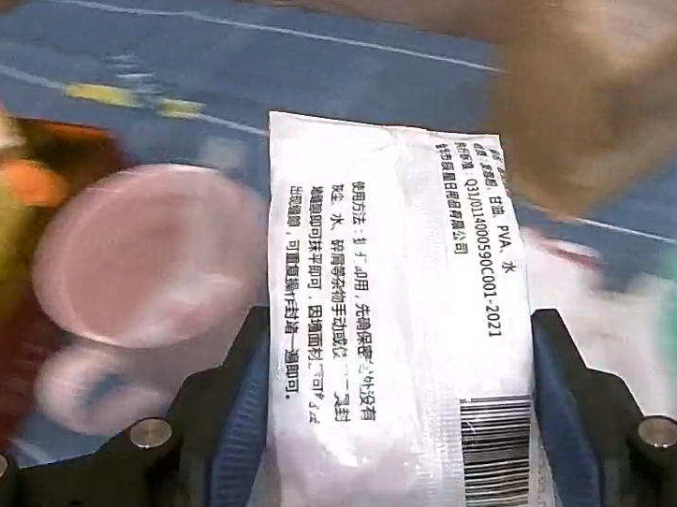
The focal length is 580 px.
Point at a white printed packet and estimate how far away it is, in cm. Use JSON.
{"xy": [409, 469], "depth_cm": 9.0}
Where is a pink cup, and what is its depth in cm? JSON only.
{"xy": [150, 266], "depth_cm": 23.2}
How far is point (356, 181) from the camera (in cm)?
12.7
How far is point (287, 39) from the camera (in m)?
0.465
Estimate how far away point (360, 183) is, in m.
0.126
